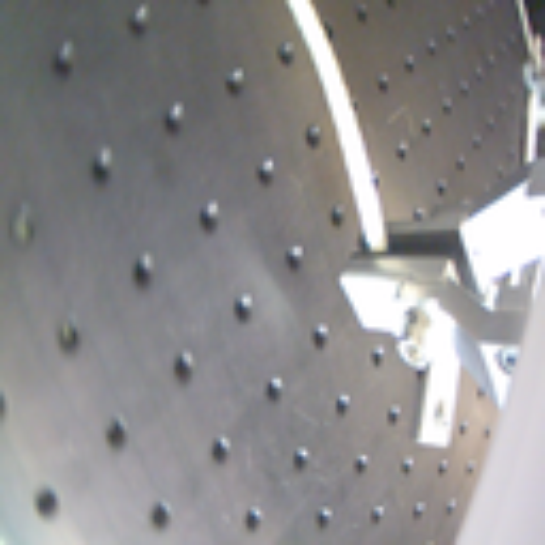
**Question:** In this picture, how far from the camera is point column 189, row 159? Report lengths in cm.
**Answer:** 13.3 centimetres

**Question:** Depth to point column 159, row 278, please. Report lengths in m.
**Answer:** 0.127 metres

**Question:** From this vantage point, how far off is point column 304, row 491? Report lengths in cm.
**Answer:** 16.1 centimetres

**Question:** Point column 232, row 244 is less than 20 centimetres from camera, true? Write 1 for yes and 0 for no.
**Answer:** 1

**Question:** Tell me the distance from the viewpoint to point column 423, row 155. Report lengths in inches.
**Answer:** 8.2 inches

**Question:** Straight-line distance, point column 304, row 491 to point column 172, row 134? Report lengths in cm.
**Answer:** 10.6 centimetres

